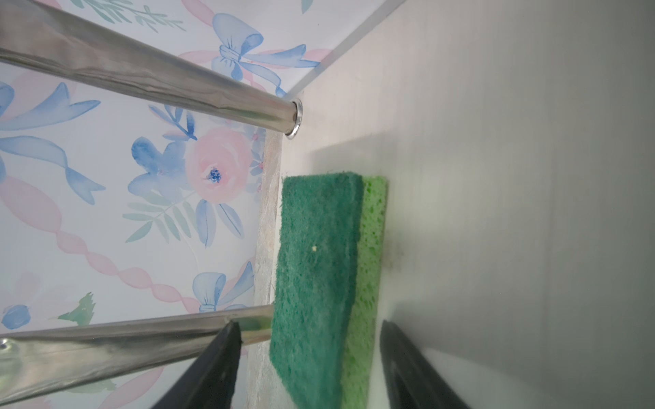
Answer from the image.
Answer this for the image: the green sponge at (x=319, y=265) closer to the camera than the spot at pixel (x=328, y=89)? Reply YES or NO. YES
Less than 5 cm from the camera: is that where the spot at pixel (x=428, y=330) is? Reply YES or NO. NO
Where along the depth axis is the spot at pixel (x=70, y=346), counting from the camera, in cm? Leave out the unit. 12.7
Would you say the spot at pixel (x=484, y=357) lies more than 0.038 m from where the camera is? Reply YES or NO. YES
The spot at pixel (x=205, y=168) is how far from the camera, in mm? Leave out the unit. 456
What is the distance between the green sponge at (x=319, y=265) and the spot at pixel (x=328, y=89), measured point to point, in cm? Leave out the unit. 11.1
